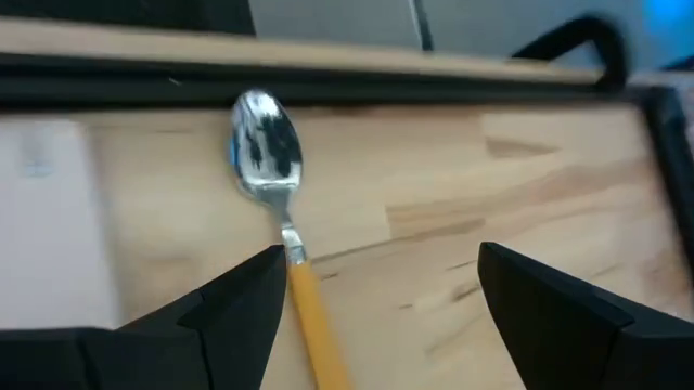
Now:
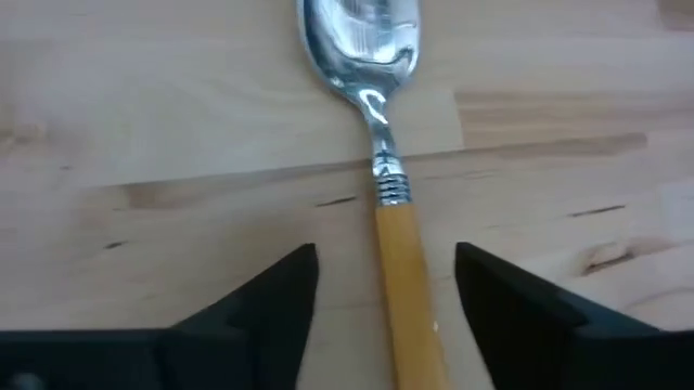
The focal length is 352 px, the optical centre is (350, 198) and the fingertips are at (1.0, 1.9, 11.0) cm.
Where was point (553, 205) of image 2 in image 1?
[438, 264]
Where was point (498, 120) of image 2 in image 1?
[409, 220]
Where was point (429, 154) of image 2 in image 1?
[378, 243]
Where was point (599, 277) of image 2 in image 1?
[463, 302]
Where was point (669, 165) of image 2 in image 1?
[497, 235]
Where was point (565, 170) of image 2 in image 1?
[444, 244]
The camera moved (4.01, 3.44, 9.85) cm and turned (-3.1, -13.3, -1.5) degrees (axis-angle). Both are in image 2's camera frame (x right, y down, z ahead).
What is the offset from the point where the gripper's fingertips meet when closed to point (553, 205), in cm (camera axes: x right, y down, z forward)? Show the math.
In image 1: (438, 264)
Lens distortion: small
Corrected for the turn = (438, 264) rotated by (3.1, 13.3, 1.5) degrees = (529, 253)
Parallax in y = 253 - 205 = 48 px
Pixels from centre = 253 - 198 = 55 px
Depth = (focal length * move down - pixels from centre * move ahead) / parallax = (352 * 3.44 - 55 * 9.85) / 48 = (1210.88 - 541.75) / 48 = 669.13 / 48 = 13.9 cm
Right of the camera = (x - centre x) * depth / focal length = (553 - 350) * 13.9 / 352 = 8.0 cm
Down from the camera = (y - centre y) * depth / focal length = (205 - 198) * 13.9 / 352 = 0.3 cm
Offset = (right, down, depth) - fingertips = (8.0, 0.3, 13.9) - (1.0, 1.9, 11.0) = (7.0, -1.6, 2.9) cm
Would the fingertips close on that exact spot? no
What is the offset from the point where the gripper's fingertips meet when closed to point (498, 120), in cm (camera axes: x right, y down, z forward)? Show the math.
In image 1: (409, 220)
Lens distortion: small
Corrected for the turn = (409, 220) rotated by (3.1, 13.3, 1.5) degrees = (497, 204)
Parallax in y = 204 - 120 = 84 px
Pixels from centre = 204 - 198 = 6 px
Depth = (focal length * move down - pixels from centre * move ahead) / parallax = (352 * 3.44 - 6 * 9.85) / 84 = (1210.88 - 59.1) / 84 = 1151.78 / 84 = 13.7 cm
Right of the camera = (x - centre x) * depth / focal length = (498 - 350) * 13.7 / 352 = 5.8 cm
Down from the camera = (y - centre y) * depth / focal length = (120 - 198) * 13.7 / 352 = -3.0 cm
Offset = (right, down, depth) - fingertips = (5.8, -3.0, 13.7) - (1.0, 1.9, 11.0) = (4.8, -4.9, 2.7) cm
Would the fingertips close on that exact spot? no
